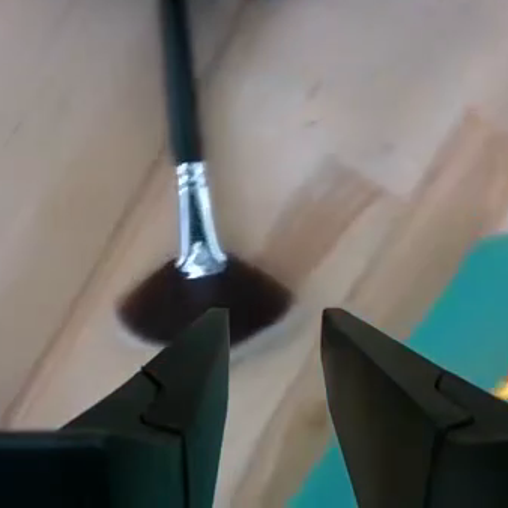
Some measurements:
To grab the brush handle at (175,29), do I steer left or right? left
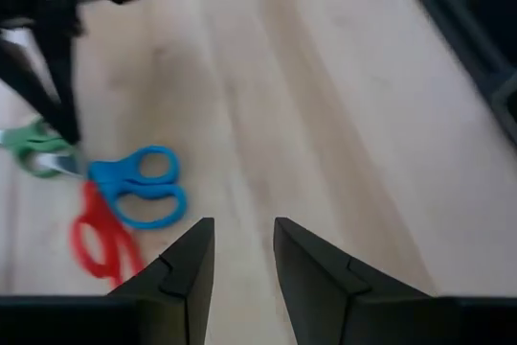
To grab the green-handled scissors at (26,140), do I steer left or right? left
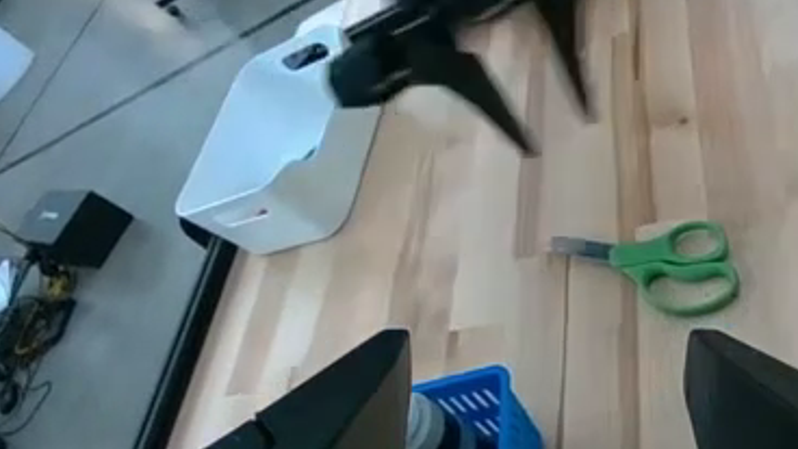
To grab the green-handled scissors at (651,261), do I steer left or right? right
